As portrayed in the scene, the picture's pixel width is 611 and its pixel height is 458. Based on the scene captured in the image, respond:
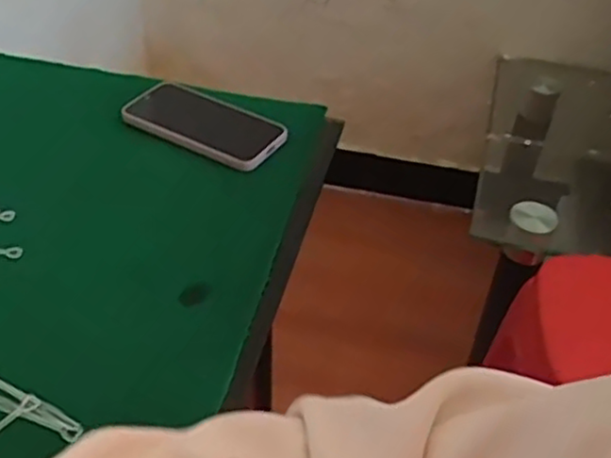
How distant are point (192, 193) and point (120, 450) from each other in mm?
334

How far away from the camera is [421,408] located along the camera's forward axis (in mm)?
360

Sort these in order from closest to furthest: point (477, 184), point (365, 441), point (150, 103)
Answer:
point (365, 441), point (150, 103), point (477, 184)

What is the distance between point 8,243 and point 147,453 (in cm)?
31.7

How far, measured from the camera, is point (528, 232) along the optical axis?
115.3 centimetres

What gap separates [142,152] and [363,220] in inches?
38.19

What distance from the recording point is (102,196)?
0.685 meters

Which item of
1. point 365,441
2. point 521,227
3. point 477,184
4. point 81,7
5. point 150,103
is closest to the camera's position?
point 365,441

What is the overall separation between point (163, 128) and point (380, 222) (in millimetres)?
993

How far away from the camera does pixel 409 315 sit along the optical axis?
154.1cm

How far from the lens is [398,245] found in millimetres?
1615

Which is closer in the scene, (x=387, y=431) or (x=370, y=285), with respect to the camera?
(x=387, y=431)

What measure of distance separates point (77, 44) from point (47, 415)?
1139 mm

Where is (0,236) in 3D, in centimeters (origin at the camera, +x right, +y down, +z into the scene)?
(-25.2, 0.6, 63.2)

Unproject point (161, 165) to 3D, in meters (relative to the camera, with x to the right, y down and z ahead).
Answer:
(-0.134, -0.060, 0.705)

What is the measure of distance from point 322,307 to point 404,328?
177mm

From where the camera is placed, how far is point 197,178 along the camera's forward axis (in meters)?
0.689

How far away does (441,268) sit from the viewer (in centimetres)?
158.2

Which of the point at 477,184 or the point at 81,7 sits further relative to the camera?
the point at 477,184

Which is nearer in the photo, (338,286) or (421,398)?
(421,398)

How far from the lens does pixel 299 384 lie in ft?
4.718

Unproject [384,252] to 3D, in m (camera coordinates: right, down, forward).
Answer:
(0.169, 0.050, 1.588)

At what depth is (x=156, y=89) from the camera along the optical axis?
783mm
